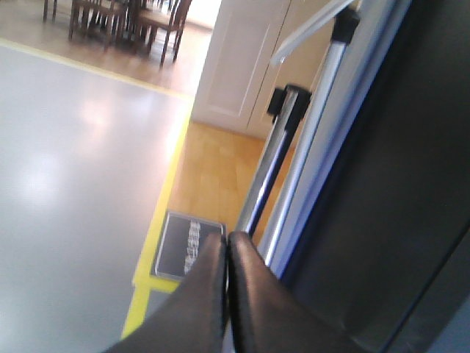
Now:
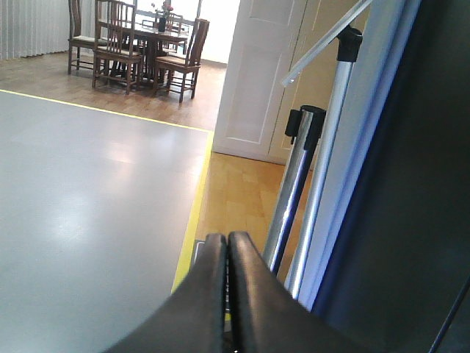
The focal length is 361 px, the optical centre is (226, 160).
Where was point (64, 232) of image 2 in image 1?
[30, 193]
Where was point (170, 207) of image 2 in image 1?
[143, 174]
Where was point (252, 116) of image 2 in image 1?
[235, 87]
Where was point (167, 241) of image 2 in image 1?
[138, 209]
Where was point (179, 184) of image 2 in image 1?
[154, 151]
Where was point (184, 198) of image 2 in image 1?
[158, 165]
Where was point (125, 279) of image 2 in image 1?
[91, 245]
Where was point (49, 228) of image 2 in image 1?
[13, 187]
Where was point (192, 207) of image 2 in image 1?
[166, 175]
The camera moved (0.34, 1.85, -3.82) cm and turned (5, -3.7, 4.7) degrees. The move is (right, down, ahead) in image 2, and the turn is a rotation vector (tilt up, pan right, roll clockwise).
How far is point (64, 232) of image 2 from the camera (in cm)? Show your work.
In image 1: (30, 193)
Lens distortion: small
Corrected for the turn = (30, 193) rotated by (-5, 3.7, -4.7) degrees = (61, 238)
Disparity in y = 238 - 232 = 6 px, too small to triangulate
Estimated depth ≈ 166.6 cm
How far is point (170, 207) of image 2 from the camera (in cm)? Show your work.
In image 1: (143, 174)
Lens distortion: small
Corrected for the turn = (143, 174) rotated by (-5, 3.7, -4.7) degrees = (169, 211)
Disparity in y = 211 - 207 = 4 px, too small to triangulate
Estimated depth ≈ 204.7 cm
